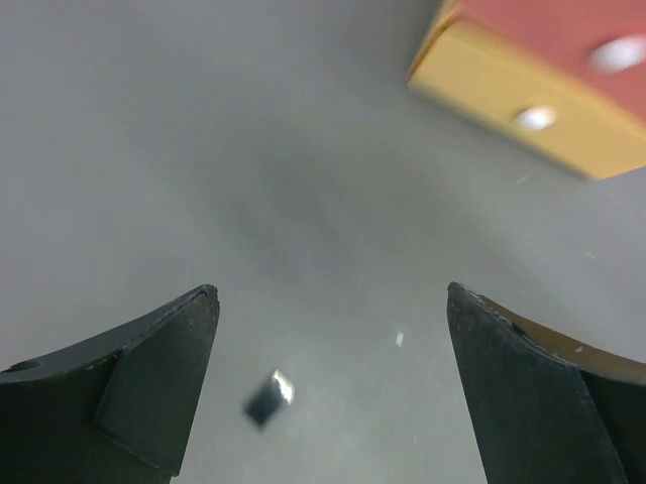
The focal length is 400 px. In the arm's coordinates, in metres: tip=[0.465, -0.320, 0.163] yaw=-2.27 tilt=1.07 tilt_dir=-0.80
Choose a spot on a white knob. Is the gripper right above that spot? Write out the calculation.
White knob: pixel (624, 52)
Going straight down, the gripper lands at: (301, 306)
Error right in the picture ≈ 0.168 m
Error up in the picture ≈ 0.135 m
Picture right, in the arm's axes = (cos(yaw), sin(yaw)) = (cos(-2.27), sin(-2.27)) = (-0.644, -0.765)
Picture up, in the arm's axes = (-sin(yaw), cos(yaw)) = (0.765, -0.644)
Move = error right × picture right + error up × picture up = 0.168 × (-0.644, -0.765) + 0.135 × (0.765, -0.644) = (-0.005, -0.215) m
New position = tip + move = (0.465, -0.320) + (-0.005, -0.215) = (0.460, -0.535) m
Length of the move = √((-0.005)² + (-0.215)²) = 0.215 m
Lined up (within 0.02 m)? 0.215 ≥ 0.02, so no
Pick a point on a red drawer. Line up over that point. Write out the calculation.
Red drawer: pixel (561, 30)
Going straight down, the gripper lands at: (301, 306)
Error right in the picture ≈ 0.143 m
Error up in the picture ≈ 0.155 m
Picture right, in the arm's axes = (cos(yaw), sin(yaw)) = (cos(-2.27), sin(-2.27)) = (-0.644, -0.765)
Picture up, in the arm's axes = (-sin(yaw), cos(yaw)) = (0.765, -0.644)
Move = error right × picture right + error up × picture up = 0.143 × (-0.644, -0.765) + 0.155 × (0.765, -0.644) = (0.026, -0.209) m
New position = tip + move = (0.465, -0.320) + (0.026, -0.209) = (0.491, -0.529) m
Length of the move = √(0.026² + (-0.209)²) = 0.211 m
Lined up to begin with (within 0.02 m)? 0.211 ≥ 0.02, so no
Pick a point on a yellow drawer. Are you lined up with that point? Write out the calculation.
Yellow drawer: pixel (469, 68)
Going straight down, the gripper lands at: (301, 306)
Error right in the picture ≈ 0.114 m
Error up in the picture ≈ 0.165 m
Picture right, in the arm's axes = (cos(yaw), sin(yaw)) = (cos(-2.27), sin(-2.27)) = (-0.644, -0.765)
Picture up, in the arm's axes = (-sin(yaw), cos(yaw)) = (0.765, -0.644)
Move = error right × picture right + error up × picture up = 0.114 × (-0.644, -0.765) + 0.165 × (0.765, -0.644) = (0.053, -0.193) m
New position = tip + move = (0.465, -0.320) + (0.053, -0.193) = (0.518, -0.513) m
Length of the move = √(0.053² + (-0.193)²) = 0.200 m
Lined up (within 0.02 m)? 0.200 ≥ 0.02, so no
